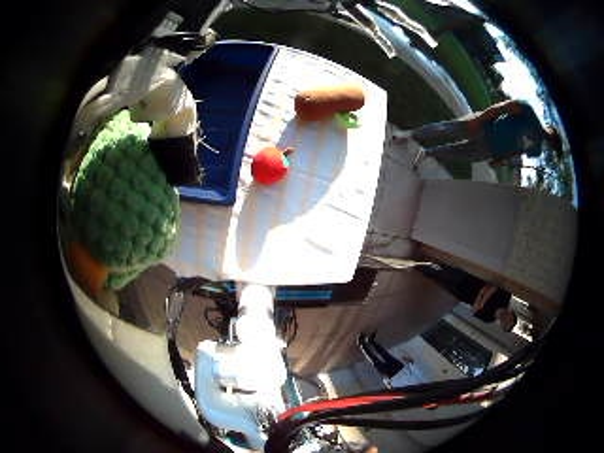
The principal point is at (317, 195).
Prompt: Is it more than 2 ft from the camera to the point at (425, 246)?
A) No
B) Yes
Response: B

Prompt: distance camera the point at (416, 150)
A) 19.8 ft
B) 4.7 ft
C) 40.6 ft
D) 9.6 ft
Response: B

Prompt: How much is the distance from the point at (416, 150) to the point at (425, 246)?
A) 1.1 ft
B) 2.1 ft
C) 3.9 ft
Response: C

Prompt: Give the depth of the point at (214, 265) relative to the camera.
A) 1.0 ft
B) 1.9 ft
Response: A

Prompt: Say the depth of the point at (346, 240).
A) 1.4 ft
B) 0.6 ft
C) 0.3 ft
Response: A

